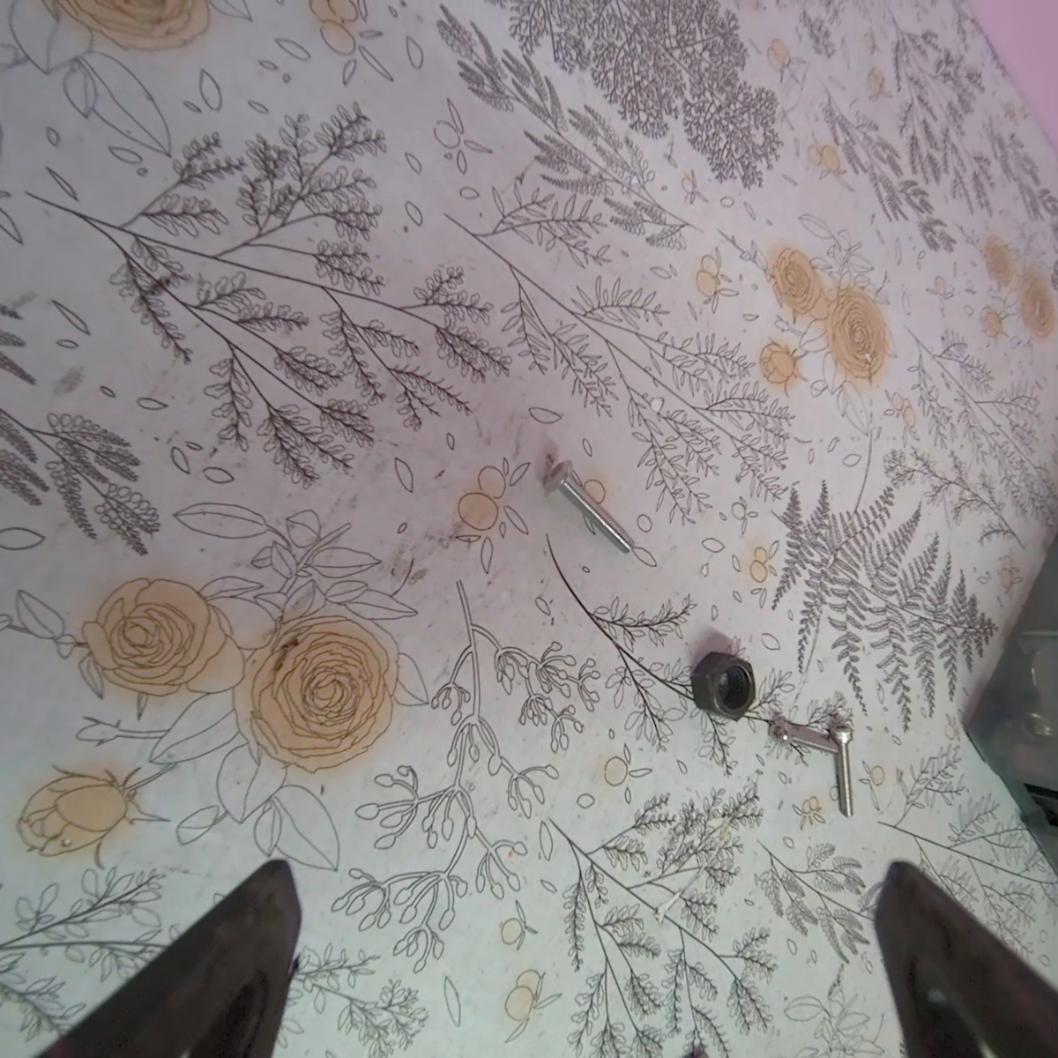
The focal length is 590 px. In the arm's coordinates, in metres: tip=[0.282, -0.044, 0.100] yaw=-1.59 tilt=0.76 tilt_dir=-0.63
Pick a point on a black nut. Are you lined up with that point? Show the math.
Black nut: at (724, 681)
Going straight down, the gripper lands at: (447, 766)
Gap right in the image ≈ 0.101 m
Gap up in the image ≈ 0.020 m
Image right, in the arm's axes = (cos(yaw), sin(yaw)) = (cos(-1.59), sin(-1.59)) = (-0.019, -1.000)
Image up, in the arm's axes = (-sin(yaw), cos(yaw)) = (1.000, -0.019)
Move = gap right * image right + gap up * image up = 0.101 * (-0.019, -1.000) + 0.020 * (1.000, -0.019) = (0.018, -0.101) m
Target = tip + move = (0.282, -0.044) + (0.018, -0.101) = (0.300, -0.145) m
Distance to move = sqrt(0.018^2 + (-0.101)^2) = 0.103 m
Lined up (within 0.02 m)? 0.103 >= 0.02, so no
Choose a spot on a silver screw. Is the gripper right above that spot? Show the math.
Silver screw: at (559, 482)
Going straight down, the gripper lands at: (447, 766)
Gap right in the image ≈ 0.031 m
Gap up in the image ≈ 0.082 m
Image right, in the arm's axes = (cos(yaw), sin(yaw)) = (cos(-1.59), sin(-1.59)) = (-0.019, -1.000)
Image up, in the arm's axes = (-sin(yaw), cos(yaw)) = (1.000, -0.019)
Move = gap right * image right + gap up * image up = 0.031 * (-0.019, -1.000) + 0.082 * (1.000, -0.019) = (0.081, -0.033) m
Target = tip + move = (0.282, -0.044) + (0.081, -0.033) = (0.363, -0.077) m
Distance to move = sqrt(0.081^2 + (-0.033)^2) = 0.087 m
Lined up (within 0.02 m)? 0.087 >= 0.02, so no
